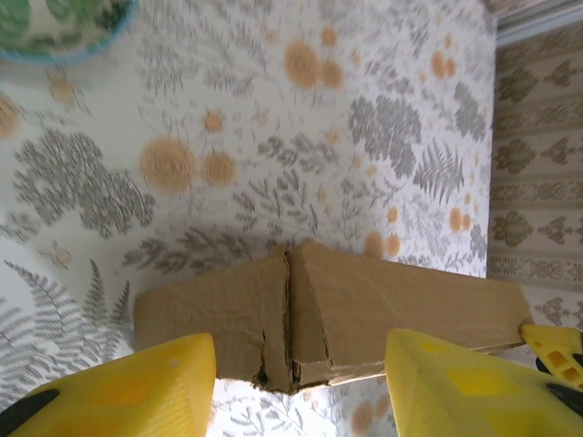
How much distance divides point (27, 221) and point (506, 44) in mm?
849

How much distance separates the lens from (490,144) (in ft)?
2.15

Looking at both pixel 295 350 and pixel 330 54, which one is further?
pixel 330 54

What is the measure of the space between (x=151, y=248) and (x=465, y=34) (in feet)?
1.99

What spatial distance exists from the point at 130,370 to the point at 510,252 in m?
0.75

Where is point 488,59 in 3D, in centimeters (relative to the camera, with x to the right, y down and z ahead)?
(35.8, -29.5, 64.9)

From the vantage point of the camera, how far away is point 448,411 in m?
0.06

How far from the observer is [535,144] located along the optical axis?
65.8 cm

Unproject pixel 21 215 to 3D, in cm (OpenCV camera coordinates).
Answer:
(-16.0, -0.2, 20.6)

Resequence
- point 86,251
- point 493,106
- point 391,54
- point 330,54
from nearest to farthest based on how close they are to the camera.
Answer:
point 86,251, point 330,54, point 391,54, point 493,106

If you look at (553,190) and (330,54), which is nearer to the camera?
(330,54)

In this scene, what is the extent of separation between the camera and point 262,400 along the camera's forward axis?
32.2cm

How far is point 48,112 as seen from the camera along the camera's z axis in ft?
0.70

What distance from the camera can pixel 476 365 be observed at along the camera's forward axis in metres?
0.07

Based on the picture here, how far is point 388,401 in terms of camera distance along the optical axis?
452 millimetres

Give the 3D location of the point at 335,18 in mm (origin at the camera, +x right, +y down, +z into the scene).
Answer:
(44, -215, 379)

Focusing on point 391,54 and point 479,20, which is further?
point 479,20

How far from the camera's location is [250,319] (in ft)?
0.48

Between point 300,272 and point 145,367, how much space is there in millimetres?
71

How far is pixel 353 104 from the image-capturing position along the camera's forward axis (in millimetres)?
400

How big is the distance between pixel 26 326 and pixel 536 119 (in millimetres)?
802

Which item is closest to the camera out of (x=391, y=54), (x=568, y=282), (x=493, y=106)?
(x=391, y=54)

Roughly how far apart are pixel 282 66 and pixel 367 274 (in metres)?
0.24
